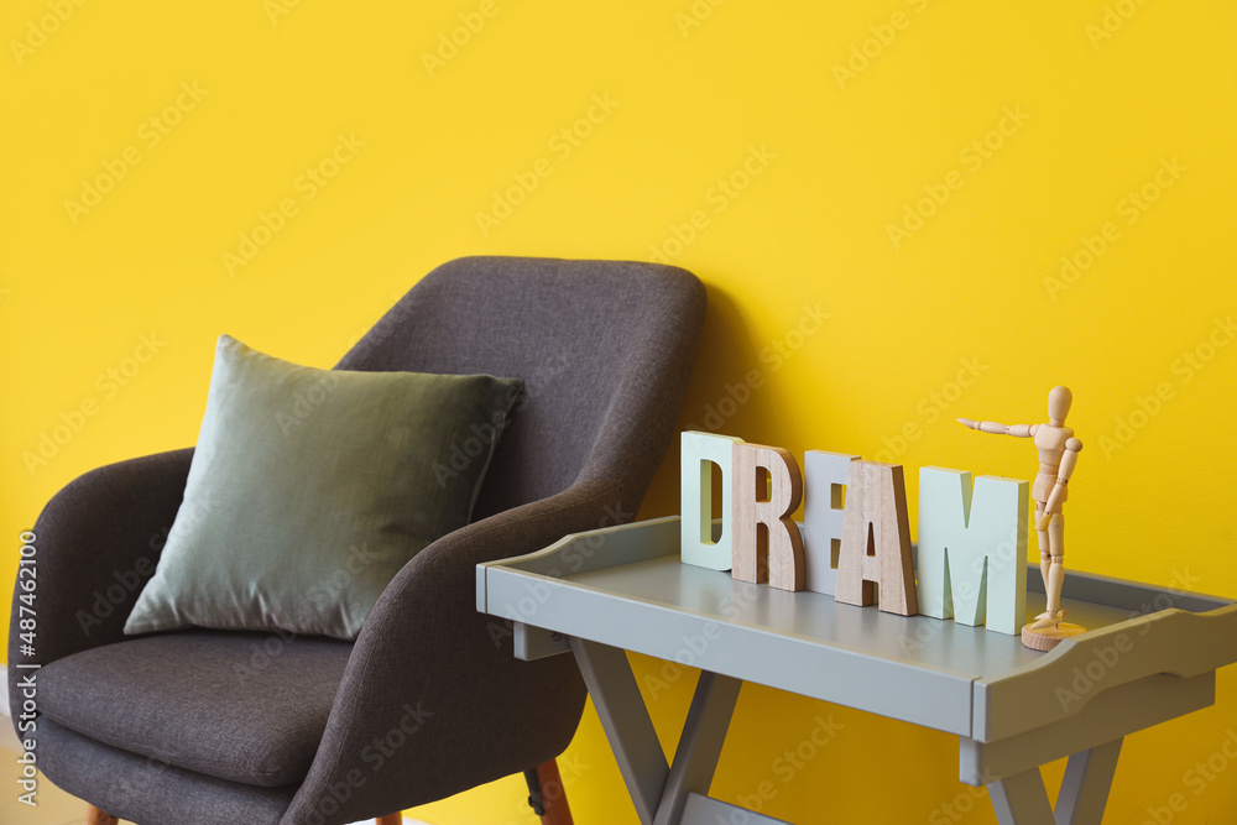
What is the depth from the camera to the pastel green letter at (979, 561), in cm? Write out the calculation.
Edges: (968, 472), (968, 626)
Real span parallel to the image plane ≈ 15.3 cm
Span in the image = 626 - 472 = 154 px
Focal length ≈ 1230 px
Distance = focal length * real span / span in the image = 1230 * 15.3 / 154 = 122.2 cm
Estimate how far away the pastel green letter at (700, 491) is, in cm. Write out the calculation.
Edges: (712, 433), (701, 567)
Real span parallel to the image plane ≈ 16.5 cm
Span in the image = sqrt((712 - 701)^2 + (567 - 433)^2) = 134 px
Distance = focal length * real span / span in the image = 1230 * 16.5 / 134 = 151.5 cm
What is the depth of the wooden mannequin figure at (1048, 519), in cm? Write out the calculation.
Edges: (982, 421), (1050, 650)
Real span parallel to the image plane ≈ 23.1 cm
Span in the image = sqrt((1050 - 982)^2 + (650 - 421)^2) = 239 px
Distance = focal length * real span / span in the image = 1230 * 23.1 / 239 = 118.9 cm
